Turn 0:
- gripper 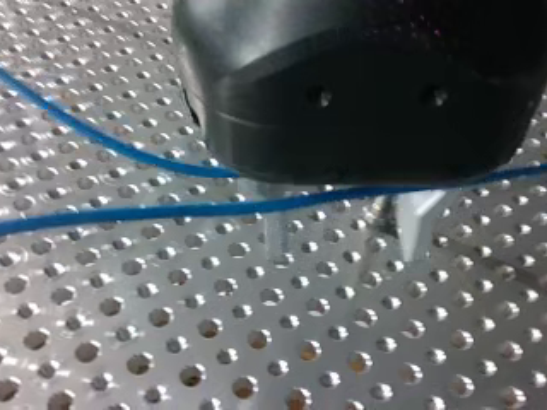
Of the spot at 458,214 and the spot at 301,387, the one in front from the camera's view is the spot at 301,387.
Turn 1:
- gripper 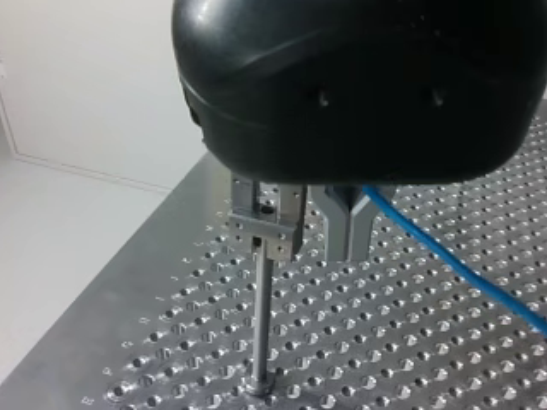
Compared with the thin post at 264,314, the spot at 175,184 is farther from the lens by 134 centimeters.
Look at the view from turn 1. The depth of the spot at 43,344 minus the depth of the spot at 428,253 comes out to -8 centimeters.
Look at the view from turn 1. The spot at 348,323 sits 34 centimeters from the camera.
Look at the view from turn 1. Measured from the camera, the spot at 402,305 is 36 centimeters away.
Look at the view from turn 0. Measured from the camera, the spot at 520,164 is 28 centimeters away.
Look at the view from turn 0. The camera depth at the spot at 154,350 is 20 centimeters.
